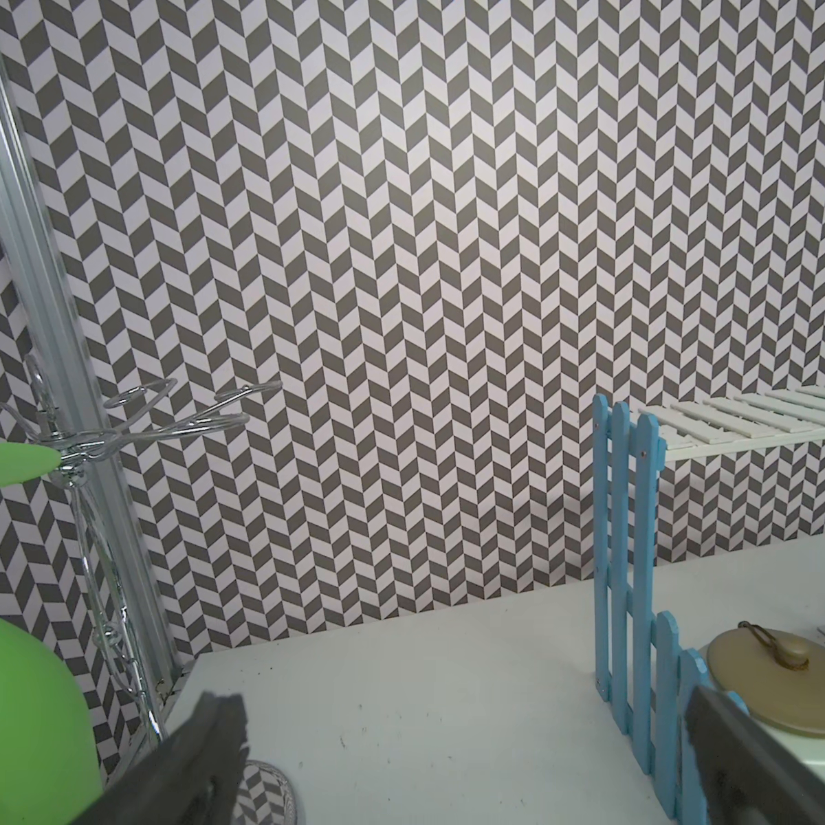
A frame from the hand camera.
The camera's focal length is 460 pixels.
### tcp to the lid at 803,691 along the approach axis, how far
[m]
0.145 metres

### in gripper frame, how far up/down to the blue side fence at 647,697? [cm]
25.7 centimetres down

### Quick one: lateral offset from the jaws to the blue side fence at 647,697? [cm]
16.9 centimetres to the right

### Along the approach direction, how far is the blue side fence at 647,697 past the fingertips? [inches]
7.3 inches

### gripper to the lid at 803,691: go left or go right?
right

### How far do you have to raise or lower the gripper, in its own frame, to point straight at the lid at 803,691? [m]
0.198 metres down

